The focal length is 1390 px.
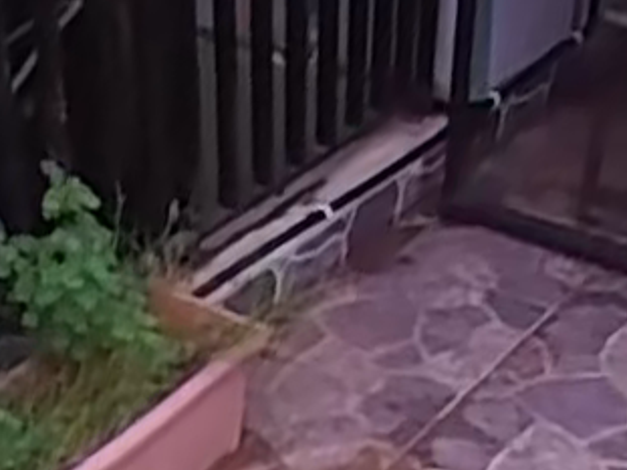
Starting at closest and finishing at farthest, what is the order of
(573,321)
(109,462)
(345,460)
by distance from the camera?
1. (109,462)
2. (345,460)
3. (573,321)

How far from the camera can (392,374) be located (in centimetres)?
233.5

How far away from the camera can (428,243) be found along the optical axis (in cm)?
273.5

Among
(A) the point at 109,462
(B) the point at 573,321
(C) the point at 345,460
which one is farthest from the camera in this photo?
(B) the point at 573,321

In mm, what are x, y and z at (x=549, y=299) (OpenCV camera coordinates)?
(424, 117, 2559)

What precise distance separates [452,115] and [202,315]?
3.663 feet

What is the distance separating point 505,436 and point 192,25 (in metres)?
0.816

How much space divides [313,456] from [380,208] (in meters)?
0.656

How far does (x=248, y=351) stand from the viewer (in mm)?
2082

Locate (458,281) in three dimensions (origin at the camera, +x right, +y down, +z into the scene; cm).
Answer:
(26.7, 8.6, 260.8)

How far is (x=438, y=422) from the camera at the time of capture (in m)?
2.233

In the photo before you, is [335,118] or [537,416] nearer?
[537,416]

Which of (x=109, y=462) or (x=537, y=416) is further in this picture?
(x=537, y=416)

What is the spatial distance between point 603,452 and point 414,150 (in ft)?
2.653

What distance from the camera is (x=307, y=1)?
8.248 ft

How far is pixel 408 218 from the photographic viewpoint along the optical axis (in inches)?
106.59

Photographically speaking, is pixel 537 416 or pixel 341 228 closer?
pixel 537 416

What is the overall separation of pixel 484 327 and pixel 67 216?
933 mm

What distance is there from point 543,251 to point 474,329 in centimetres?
31.1

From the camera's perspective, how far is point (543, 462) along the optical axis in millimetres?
2154

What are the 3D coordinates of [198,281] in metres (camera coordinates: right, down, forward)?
(-0.189, 0.076, 2.292)

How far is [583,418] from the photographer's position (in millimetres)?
2256

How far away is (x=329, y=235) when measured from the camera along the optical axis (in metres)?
2.508
